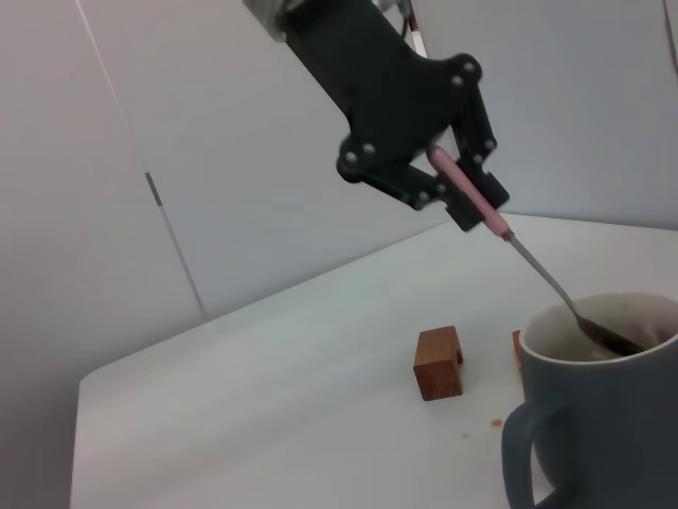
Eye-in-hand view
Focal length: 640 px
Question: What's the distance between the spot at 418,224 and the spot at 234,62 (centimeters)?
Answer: Approximately 34.5 cm.

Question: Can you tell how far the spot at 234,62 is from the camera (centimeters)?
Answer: About 81.7 cm from the camera.

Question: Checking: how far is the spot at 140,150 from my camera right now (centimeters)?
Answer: 79.4 cm or so.

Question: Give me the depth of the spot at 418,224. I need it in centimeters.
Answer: 94.9 cm or so.

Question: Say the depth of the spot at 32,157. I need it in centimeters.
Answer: 75.5 cm, roughly.

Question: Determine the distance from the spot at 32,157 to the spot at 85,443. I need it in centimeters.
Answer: Looks like 35.6 cm.

